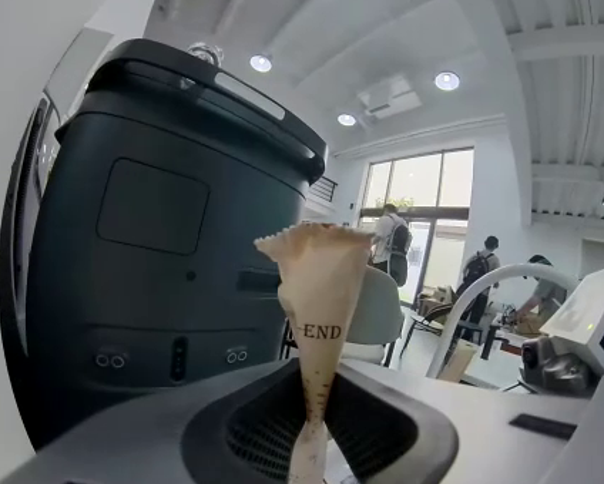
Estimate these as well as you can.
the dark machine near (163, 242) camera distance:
30 centimetres.
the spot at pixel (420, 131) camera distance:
461 centimetres.
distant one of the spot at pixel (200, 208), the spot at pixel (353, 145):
The spot at pixel (353, 145).
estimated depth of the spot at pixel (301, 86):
503 centimetres.
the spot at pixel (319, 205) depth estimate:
684 centimetres.
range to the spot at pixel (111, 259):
25 centimetres.
